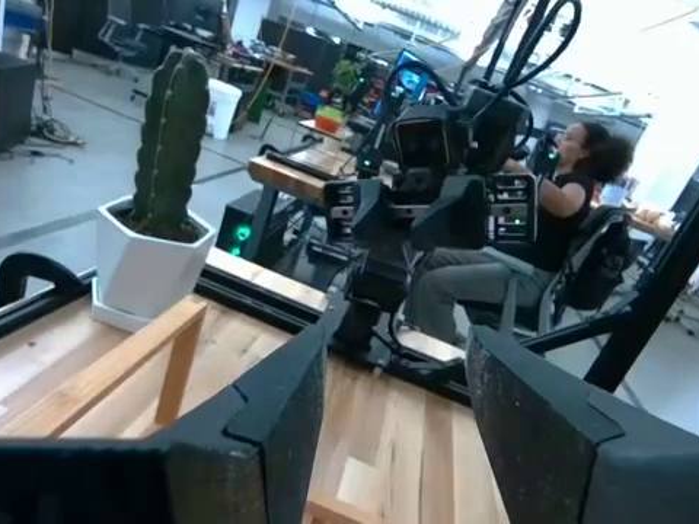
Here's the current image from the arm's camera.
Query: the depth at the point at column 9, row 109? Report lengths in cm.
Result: approximately 335 cm
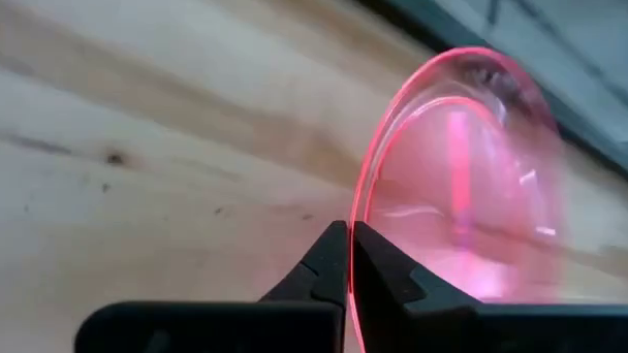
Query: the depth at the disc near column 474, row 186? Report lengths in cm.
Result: approximately 20 cm
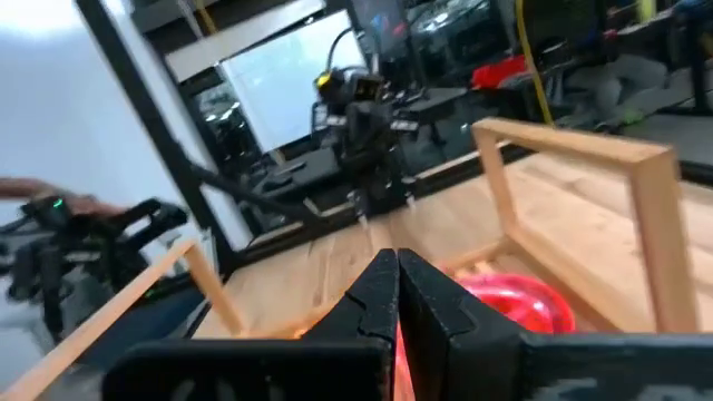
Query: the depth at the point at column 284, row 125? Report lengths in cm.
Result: approximately 354 cm
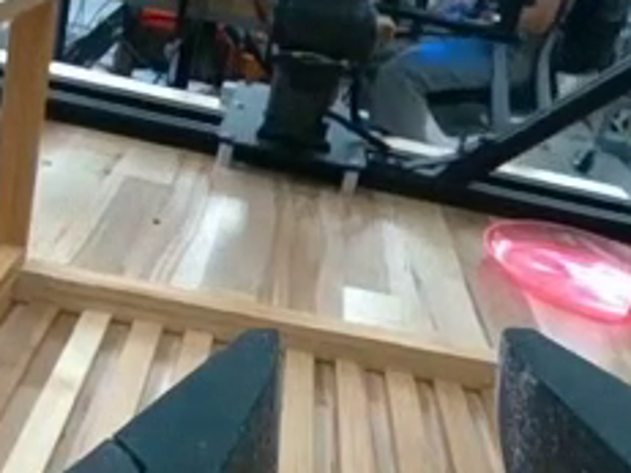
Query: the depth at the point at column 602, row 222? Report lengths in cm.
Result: approximately 80 cm
